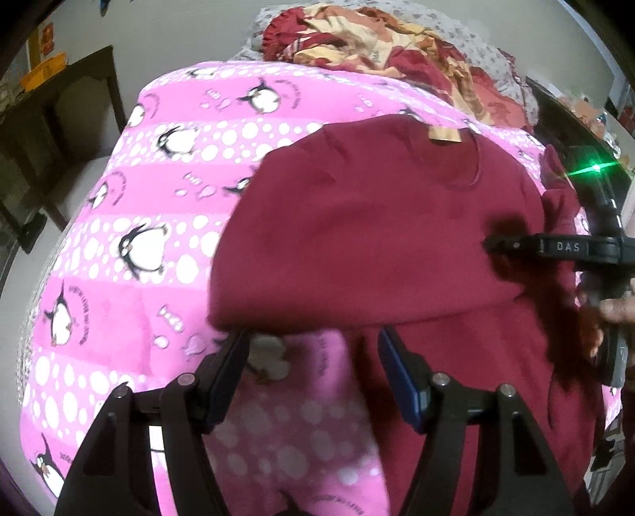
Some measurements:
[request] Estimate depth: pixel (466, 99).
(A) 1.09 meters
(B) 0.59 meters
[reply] B
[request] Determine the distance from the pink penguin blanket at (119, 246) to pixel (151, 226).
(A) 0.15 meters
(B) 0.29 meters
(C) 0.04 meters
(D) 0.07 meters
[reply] C
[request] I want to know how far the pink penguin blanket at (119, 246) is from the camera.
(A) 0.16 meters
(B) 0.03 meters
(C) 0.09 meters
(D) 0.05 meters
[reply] A
